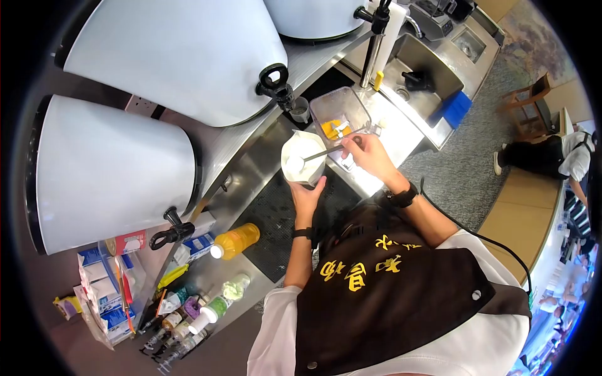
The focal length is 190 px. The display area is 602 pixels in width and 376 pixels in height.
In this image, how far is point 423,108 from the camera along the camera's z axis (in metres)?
0.895

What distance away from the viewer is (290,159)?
0.512 meters

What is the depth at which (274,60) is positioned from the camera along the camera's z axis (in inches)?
10.26

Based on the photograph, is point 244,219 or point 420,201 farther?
point 244,219

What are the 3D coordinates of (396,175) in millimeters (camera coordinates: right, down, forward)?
(180, -42, 371)

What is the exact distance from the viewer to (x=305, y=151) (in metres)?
0.525

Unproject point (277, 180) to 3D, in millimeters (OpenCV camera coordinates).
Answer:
(-123, -56, 726)

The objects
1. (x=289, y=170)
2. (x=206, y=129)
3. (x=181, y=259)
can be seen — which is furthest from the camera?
(x=181, y=259)

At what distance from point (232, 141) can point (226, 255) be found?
33.8 cm

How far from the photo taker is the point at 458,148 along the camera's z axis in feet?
4.216

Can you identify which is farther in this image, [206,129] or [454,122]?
[454,122]

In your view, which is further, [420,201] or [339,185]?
[339,185]

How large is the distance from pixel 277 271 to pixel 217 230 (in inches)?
12.36

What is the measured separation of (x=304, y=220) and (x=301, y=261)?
0.121 metres

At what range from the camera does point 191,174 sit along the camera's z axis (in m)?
0.312

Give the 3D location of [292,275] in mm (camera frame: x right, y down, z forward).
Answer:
(-45, 205, 462)

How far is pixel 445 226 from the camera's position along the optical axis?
0.338 meters

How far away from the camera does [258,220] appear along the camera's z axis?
2.402 ft

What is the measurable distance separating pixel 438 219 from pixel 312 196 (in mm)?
352

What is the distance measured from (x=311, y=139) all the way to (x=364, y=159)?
0.203 m

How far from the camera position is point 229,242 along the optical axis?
526 mm

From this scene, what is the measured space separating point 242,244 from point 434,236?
1.778 ft

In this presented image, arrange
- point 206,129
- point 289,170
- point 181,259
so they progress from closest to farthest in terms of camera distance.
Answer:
point 206,129
point 289,170
point 181,259
